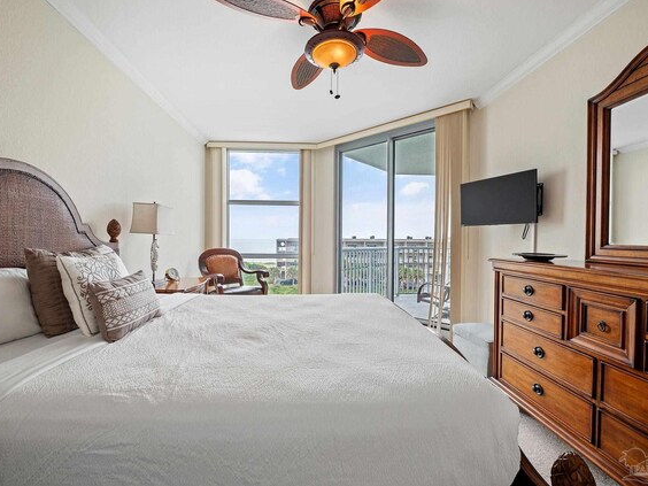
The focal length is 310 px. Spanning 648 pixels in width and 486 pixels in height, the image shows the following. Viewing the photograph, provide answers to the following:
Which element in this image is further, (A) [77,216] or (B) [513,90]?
(B) [513,90]

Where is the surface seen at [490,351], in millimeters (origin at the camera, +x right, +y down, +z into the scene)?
(1234, 805, 2364)

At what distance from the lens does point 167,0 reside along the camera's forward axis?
1.83m

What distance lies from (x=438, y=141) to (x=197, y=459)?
354 cm

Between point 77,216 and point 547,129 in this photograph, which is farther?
point 547,129

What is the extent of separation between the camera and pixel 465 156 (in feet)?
10.9

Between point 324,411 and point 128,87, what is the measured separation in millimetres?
3030

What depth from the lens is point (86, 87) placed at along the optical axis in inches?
83.5

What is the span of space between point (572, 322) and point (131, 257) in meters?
3.20

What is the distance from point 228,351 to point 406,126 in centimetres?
351

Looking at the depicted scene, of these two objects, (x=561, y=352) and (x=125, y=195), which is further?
(x=125, y=195)

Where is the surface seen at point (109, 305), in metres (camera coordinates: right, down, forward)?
(-0.90, 0.26, 1.29)

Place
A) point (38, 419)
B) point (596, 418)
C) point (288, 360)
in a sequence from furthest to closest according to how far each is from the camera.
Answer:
1. point (596, 418)
2. point (288, 360)
3. point (38, 419)

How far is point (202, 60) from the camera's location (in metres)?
2.46

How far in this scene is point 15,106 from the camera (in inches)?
63.2

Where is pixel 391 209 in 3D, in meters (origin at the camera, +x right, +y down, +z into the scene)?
(0.87, -0.44, 4.11)

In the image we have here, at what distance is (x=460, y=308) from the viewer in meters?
3.34

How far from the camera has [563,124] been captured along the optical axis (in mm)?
2322

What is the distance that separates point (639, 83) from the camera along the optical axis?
1.69 m

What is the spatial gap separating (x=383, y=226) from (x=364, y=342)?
124 inches

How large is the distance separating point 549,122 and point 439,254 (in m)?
1.56

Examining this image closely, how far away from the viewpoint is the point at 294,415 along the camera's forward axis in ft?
2.59

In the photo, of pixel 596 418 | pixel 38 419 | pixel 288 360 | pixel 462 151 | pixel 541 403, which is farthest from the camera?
pixel 462 151
